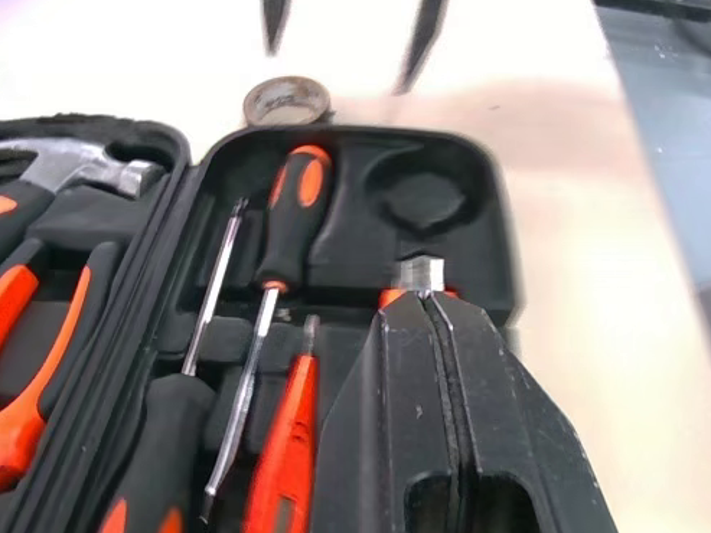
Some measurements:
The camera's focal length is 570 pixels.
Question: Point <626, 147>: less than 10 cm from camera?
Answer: No

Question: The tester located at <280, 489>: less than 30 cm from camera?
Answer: Yes

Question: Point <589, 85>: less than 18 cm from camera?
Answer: No

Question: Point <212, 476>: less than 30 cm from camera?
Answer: Yes

